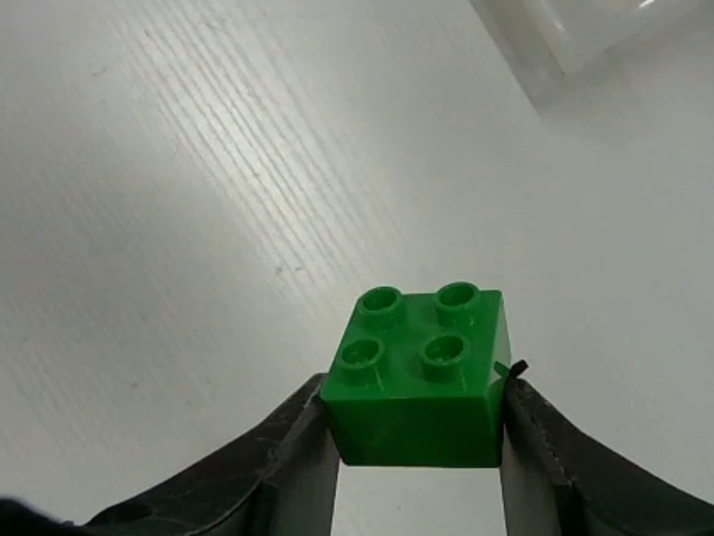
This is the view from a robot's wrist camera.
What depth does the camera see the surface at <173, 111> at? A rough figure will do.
Approximately 11 in.

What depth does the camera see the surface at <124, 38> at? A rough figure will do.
Approximately 11 in.

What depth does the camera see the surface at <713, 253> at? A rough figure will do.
Approximately 13 in.

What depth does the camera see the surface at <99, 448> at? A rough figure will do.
Approximately 9 in.

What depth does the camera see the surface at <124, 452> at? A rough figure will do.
Approximately 9 in.

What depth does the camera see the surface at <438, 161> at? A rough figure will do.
Approximately 12 in.

